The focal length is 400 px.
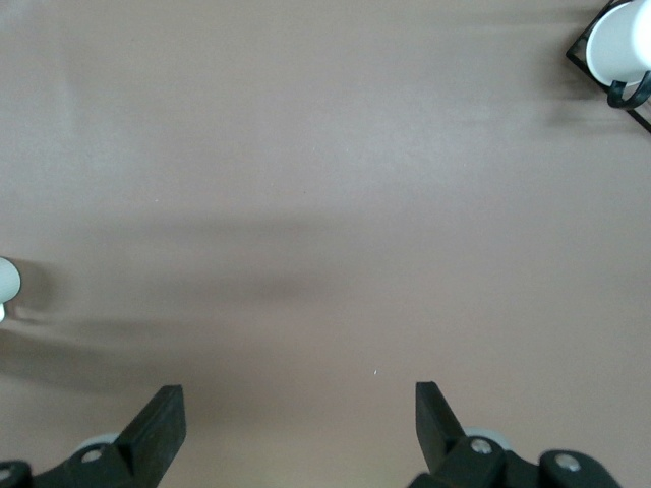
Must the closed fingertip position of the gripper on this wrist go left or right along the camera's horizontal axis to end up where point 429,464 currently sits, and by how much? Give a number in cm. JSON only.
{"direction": "right", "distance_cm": 4.5}

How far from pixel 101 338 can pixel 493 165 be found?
2.253 ft

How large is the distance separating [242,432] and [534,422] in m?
0.496

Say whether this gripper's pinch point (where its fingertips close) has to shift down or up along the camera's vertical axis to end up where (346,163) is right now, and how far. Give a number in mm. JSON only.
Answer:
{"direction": "up", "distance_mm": 182}

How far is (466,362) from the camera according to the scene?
25.12 inches

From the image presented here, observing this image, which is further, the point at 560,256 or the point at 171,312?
the point at 171,312

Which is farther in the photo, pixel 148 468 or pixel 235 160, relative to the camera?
pixel 235 160

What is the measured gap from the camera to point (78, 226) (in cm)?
62.0

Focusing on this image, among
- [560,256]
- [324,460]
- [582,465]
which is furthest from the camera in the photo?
[324,460]

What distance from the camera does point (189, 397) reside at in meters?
0.670

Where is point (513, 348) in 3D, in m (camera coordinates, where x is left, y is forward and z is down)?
(-0.298, 0.630, 0.166)

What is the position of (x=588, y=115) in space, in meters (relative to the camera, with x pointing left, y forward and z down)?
(-0.373, 0.558, -0.187)

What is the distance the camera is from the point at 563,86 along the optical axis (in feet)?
1.811

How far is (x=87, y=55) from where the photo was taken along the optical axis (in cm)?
56.9

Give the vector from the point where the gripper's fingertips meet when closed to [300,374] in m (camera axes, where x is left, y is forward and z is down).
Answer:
(0.035, 0.490, 0.155)

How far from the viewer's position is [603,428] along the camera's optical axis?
0.651 m

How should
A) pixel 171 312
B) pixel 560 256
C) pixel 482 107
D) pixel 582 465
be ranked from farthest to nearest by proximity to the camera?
pixel 171 312 → pixel 560 256 → pixel 482 107 → pixel 582 465

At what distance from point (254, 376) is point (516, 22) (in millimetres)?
663

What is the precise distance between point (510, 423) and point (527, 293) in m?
0.229

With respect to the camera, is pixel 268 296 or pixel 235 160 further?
pixel 268 296

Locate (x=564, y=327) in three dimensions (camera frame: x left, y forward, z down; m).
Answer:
(-0.375, 0.620, 0.131)

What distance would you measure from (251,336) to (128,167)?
0.326m

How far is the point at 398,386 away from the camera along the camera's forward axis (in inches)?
25.66

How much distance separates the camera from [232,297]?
633 millimetres

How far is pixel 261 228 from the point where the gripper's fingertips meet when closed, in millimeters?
463

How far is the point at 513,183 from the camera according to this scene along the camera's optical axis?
0.581 metres

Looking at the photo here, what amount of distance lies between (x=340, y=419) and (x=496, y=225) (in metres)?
0.409
